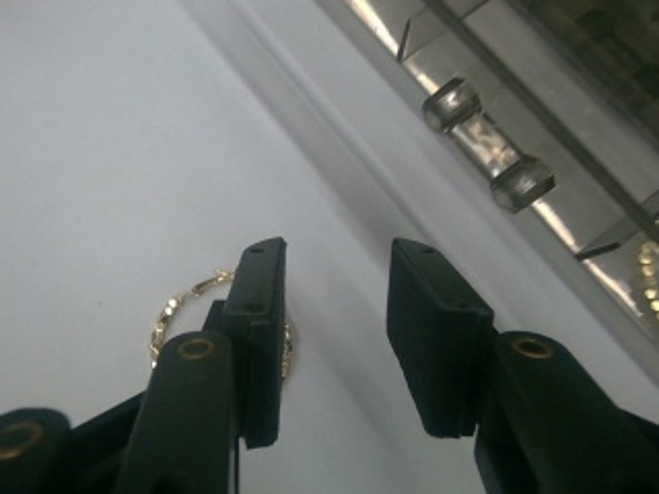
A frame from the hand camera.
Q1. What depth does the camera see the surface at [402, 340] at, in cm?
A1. The camera is 8.9 cm from the surface at [402, 340].

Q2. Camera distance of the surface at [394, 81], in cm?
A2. About 16.4 cm from the camera.

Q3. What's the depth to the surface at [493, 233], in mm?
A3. Approximately 153 mm.

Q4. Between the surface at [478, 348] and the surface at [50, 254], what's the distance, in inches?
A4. Estimated: 5.2 in.

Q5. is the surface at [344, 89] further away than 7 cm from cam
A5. Yep

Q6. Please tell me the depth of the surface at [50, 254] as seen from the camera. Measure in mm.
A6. Around 139 mm.

